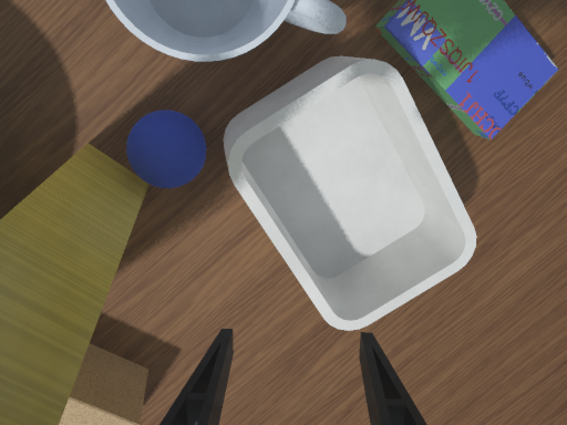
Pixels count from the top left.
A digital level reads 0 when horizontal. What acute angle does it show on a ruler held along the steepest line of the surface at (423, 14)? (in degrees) 0°
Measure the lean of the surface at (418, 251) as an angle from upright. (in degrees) 0°
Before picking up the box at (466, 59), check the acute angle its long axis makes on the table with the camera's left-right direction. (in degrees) 42°
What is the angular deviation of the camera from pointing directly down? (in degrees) 21°
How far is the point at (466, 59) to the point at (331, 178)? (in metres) 0.103 m
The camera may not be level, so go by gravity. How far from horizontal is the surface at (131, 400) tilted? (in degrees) 90°
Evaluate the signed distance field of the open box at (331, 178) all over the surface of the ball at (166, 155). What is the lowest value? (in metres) 0.010 m
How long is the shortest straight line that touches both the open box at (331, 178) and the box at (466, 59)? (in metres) 0.021 m
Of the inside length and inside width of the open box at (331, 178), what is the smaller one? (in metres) 0.084 m
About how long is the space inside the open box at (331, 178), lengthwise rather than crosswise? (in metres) 0.118 m
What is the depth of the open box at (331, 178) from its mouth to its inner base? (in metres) 0.055 m
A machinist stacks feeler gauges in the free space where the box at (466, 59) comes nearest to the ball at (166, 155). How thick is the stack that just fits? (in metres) 0.116 m
